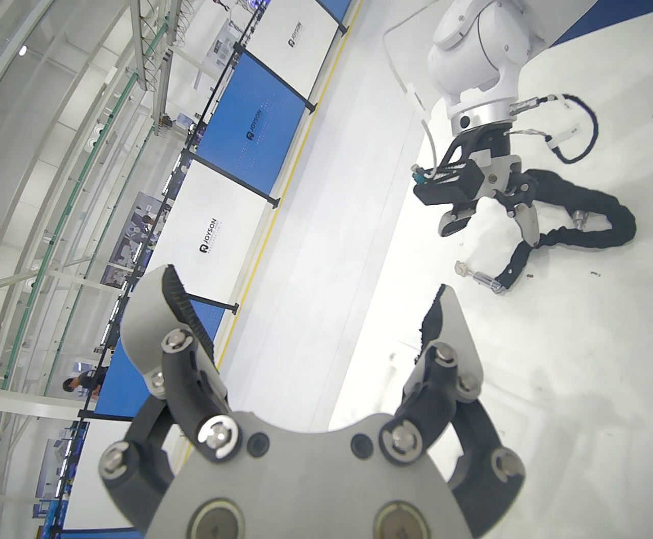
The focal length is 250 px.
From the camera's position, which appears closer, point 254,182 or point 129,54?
point 254,182

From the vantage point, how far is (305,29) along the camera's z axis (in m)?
3.17

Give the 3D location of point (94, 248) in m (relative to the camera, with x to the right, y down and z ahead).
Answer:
(-3.737, -0.414, 4.017)

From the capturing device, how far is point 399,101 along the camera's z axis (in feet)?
6.18

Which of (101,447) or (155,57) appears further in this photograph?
(155,57)

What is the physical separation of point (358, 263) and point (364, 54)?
2.66 metres

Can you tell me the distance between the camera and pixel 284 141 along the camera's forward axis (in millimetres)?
3173

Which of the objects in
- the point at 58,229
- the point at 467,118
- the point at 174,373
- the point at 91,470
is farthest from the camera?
the point at 58,229

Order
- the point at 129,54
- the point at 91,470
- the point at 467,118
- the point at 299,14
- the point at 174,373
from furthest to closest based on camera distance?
the point at 129,54, the point at 299,14, the point at 91,470, the point at 467,118, the point at 174,373

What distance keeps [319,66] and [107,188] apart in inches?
159.60

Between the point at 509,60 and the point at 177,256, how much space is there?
2866 millimetres

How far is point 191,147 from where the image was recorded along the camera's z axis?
2568mm

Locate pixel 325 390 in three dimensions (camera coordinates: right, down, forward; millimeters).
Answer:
(82, 730, 1502)

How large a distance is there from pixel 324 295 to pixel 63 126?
5.49 meters

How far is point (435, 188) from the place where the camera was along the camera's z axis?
0.28 meters

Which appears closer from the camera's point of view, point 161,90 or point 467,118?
point 467,118

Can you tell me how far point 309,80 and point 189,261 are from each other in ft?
9.71

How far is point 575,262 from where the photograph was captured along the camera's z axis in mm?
337

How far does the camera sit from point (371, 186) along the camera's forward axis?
1808 millimetres

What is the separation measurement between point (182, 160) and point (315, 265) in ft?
6.12

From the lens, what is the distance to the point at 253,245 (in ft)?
10.14

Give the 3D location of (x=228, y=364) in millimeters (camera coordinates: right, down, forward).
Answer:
(-946, 1031, 2735)

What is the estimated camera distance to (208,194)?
2.69 metres
